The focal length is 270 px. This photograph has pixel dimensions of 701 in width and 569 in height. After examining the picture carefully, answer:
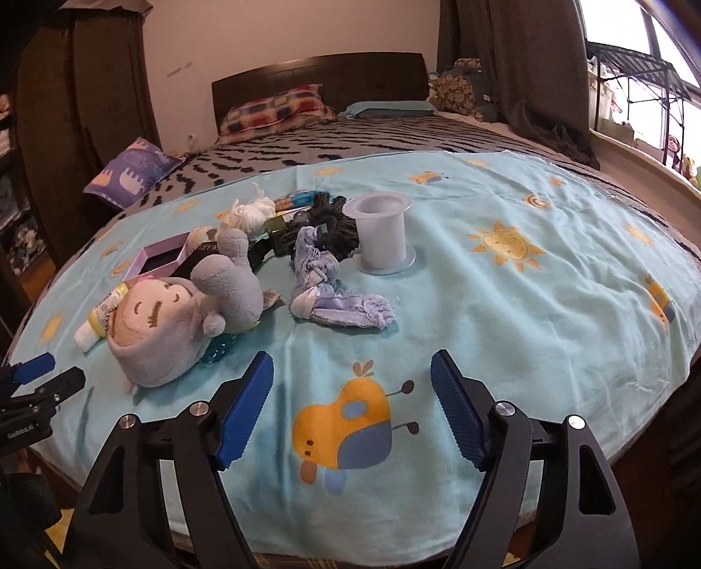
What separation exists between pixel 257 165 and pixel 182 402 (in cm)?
63.8

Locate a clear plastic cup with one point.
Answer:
(384, 237)

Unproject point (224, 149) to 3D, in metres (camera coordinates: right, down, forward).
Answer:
(-0.637, -0.709, 1.144)

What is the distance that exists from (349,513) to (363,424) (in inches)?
1.70

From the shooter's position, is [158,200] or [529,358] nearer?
[529,358]

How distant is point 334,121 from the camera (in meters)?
1.242

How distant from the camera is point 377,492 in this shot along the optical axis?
0.295ft

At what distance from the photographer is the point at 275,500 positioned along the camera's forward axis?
0.089 metres

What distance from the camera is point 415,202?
27.4 centimetres

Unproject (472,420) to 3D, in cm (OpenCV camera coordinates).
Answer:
(3.7, 3.9, 6.8)

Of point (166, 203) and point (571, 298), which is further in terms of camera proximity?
point (166, 203)

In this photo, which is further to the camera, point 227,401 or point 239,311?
point 239,311

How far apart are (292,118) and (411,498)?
156.9 centimetres

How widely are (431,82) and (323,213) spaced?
1906 mm

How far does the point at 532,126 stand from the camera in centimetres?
80.4

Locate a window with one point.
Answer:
(635, 79)

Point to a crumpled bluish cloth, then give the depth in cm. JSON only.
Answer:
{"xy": [333, 293], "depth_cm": 16.8}

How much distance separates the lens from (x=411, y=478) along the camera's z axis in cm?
9.1

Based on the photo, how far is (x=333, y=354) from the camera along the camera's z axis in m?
0.138

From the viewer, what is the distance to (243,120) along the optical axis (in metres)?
1.223
